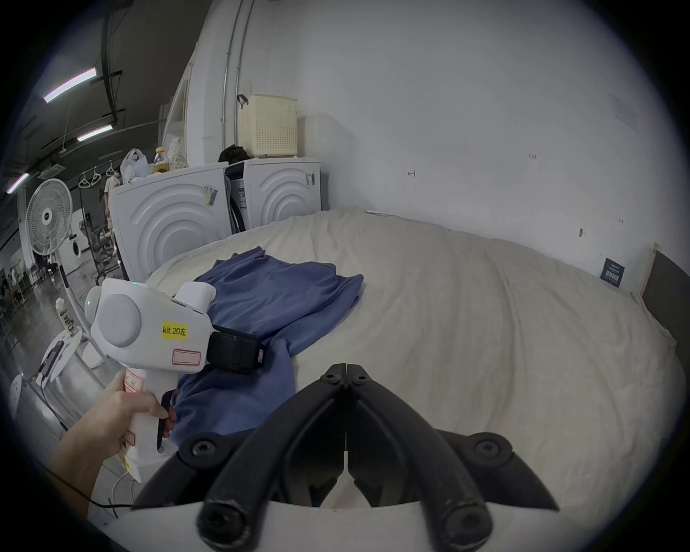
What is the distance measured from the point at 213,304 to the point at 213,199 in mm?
671

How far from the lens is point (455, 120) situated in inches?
29.09

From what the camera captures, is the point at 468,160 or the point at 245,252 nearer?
the point at 245,252

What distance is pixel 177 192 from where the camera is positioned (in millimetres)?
621

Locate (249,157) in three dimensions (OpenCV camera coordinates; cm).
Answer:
(-60.7, -75.9, 106.9)

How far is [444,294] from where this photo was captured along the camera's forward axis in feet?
1.250

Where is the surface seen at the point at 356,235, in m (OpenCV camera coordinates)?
(0.042, -0.145, 0.724)

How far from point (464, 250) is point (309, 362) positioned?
619 millimetres

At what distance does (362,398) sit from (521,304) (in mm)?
457

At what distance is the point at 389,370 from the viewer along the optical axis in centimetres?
23.6

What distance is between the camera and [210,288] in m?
0.207

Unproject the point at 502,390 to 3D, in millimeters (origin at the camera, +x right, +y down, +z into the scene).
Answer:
(204, 148, 184)

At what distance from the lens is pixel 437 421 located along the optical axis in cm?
16.8

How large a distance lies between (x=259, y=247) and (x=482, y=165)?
1.061 m

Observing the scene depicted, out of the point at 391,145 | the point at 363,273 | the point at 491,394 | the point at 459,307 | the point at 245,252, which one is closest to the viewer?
the point at 491,394

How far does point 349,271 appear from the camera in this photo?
1.559 ft

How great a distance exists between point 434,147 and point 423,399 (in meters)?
1.134

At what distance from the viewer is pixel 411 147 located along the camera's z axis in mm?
954

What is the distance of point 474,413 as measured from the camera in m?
0.168

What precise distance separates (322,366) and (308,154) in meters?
1.612

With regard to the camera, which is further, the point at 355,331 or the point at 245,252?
the point at 245,252

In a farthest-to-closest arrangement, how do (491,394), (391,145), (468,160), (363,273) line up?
(391,145) → (468,160) → (363,273) → (491,394)

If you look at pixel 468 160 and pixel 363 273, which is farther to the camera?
pixel 468 160
